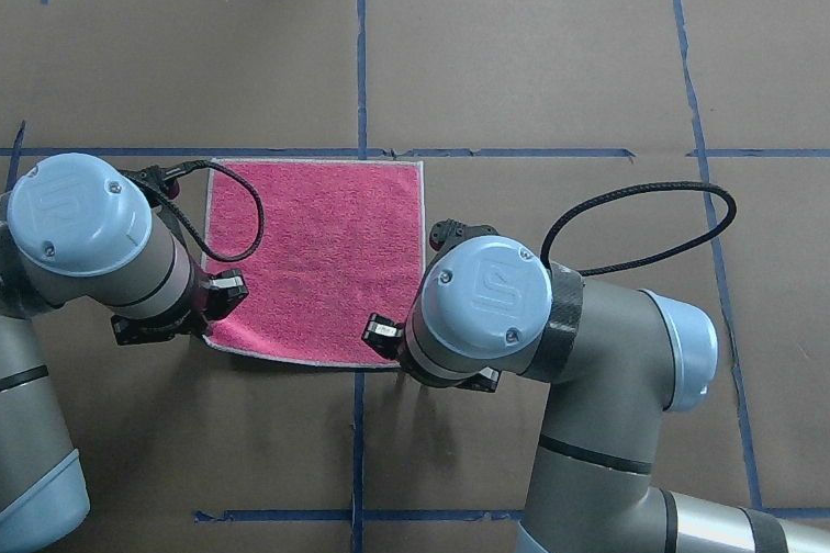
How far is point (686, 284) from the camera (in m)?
0.84
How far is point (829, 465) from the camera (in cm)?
78.0
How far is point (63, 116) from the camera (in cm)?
90.5
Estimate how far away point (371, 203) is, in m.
0.87
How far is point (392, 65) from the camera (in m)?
0.94
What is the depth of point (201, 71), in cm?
93.4
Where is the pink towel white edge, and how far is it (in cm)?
(344, 243), 85.3 cm
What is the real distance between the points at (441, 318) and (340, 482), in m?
0.35
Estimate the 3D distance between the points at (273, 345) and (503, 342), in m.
0.39
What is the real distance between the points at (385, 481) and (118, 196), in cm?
42.8
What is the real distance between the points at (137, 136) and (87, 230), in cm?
46.7
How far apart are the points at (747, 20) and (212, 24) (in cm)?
67.4
